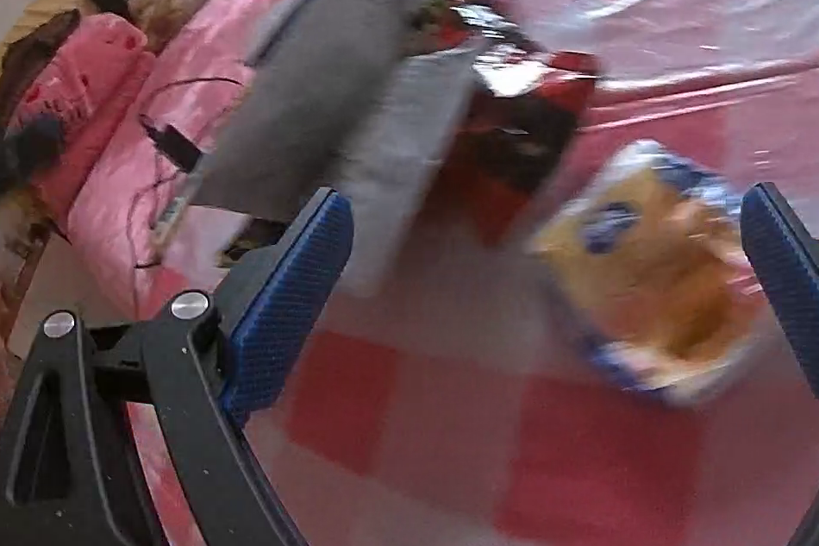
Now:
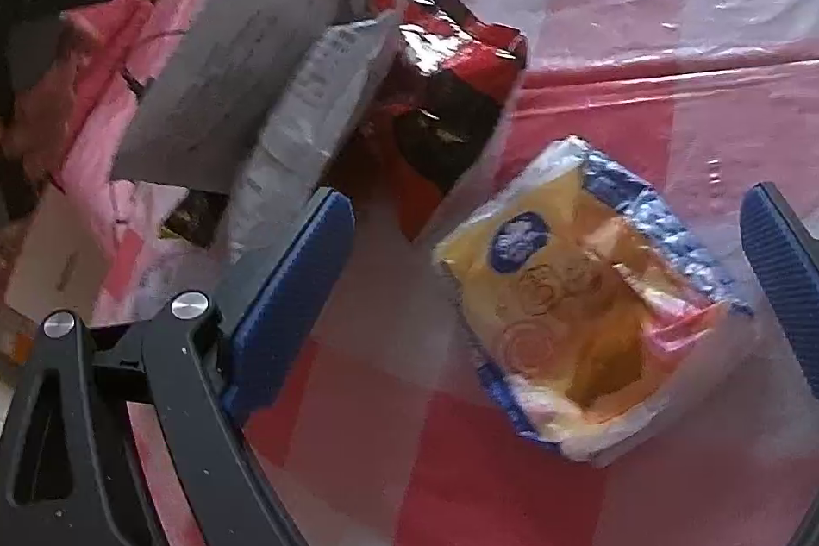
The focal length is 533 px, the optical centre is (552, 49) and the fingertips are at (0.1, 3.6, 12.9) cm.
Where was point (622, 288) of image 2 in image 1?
[702, 254]
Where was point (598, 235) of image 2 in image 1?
[677, 213]
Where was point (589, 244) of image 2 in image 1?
[670, 222]
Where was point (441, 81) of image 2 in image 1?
[522, 101]
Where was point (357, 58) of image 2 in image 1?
[448, 81]
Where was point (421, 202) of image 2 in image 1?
[501, 209]
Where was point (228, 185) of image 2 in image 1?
[292, 212]
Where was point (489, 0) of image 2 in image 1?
[544, 35]
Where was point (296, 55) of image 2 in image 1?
[364, 88]
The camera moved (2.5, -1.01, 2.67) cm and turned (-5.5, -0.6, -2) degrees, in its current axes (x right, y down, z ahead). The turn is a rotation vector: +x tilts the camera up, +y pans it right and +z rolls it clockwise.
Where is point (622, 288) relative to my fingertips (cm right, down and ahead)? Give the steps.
Match in image 1: (702, 254)
Lens distortion: large, but it has little effect on this depth
Corrected for the turn = (702, 254) rotated by (5.5, 0.6, 2) degrees = (697, 203)
Shift in y = 203 - 288 = -85 px
Pixels from centre = 203 - 49 = 154 px
Depth = (focal length * move down - pixels from centre * move ahead) / shift = (533 * (-1.01) - 154 * 2.67) / (-85) = (-538.33 - 411.18) / (-85) = -949.51 / (-85) = 11.2 cm
Right of the camera: about 1.6 cm
Down from the camera: about 5.5 cm
From the fingertips = (right, down, depth) - fingertips = (1.6, 5.5, 11.2) - (0.1, 3.6, 12.9) = (1.5, 1.9, -1.7) cm
Between the fingers? maybe
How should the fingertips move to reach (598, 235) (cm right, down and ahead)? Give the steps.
Match in image 1: (677, 213)
Lens distortion: small
Corrected for the turn = (677, 213) rotated by (5.5, 0.6, 2) degrees = (675, 163)
Shift in x = 675 - 598 = 77 px
Pixels from centre = 675 - 552 = 123 px
Depth = (focal length * move right - pixels from centre * move ahead) / shift = (533 * 2.5 - 123 * 2.67) / 77 = (1332.5 - 328.41) / 77 = 1004.09 / 77 = 13.0 cm
Right of the camera: about 1.2 cm
Down from the camera: about 4.8 cm
From the fingertips = (right, down, depth) - fingertips = (1.2, 4.8, 13.0) - (0.1, 3.6, 12.9) = (1.1, 1.2, 0.1) cm
Between the fingers? maybe
